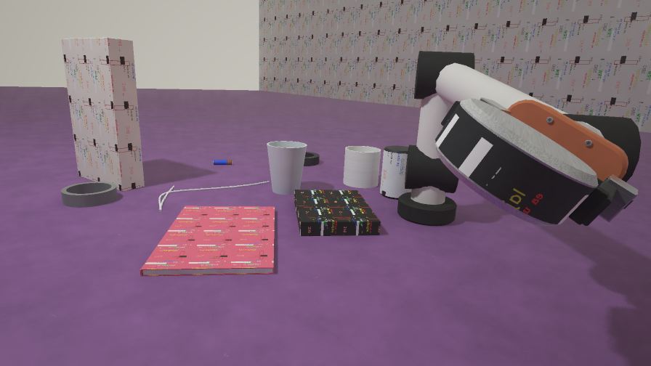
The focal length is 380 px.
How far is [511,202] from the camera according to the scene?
7.55 inches

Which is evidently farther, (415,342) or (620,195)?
(415,342)

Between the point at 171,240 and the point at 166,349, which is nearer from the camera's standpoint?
the point at 166,349

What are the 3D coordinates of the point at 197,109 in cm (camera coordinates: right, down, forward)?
(-86.8, -50.2, 261.3)

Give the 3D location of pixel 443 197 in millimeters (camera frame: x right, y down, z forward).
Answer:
(223, 27, 725)

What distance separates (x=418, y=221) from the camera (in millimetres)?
710

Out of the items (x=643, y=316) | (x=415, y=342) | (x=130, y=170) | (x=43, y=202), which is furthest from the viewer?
(x=130, y=170)

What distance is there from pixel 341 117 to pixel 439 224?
6.322ft

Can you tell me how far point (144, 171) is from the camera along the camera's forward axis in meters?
0.980

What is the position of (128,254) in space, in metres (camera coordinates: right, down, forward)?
(-0.279, 0.101, 0.544)

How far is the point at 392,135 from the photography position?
184.0 cm

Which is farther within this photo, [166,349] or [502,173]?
[166,349]

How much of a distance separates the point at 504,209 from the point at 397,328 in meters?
0.257

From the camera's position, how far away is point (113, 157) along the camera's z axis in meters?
0.808

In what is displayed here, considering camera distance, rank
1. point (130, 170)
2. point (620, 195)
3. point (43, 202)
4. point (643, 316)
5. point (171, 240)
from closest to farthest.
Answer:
point (620, 195)
point (643, 316)
point (171, 240)
point (43, 202)
point (130, 170)

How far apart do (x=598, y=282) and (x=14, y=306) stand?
72.5cm

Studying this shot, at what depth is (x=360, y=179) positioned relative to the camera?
0.924 metres

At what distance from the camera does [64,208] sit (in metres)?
0.707

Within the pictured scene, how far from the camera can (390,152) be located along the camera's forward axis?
833 millimetres

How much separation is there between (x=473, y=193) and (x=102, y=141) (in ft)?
2.787

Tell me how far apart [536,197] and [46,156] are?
1.272 m

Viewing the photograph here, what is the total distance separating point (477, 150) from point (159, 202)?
26.98 inches

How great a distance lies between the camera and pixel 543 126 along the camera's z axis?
0.326m
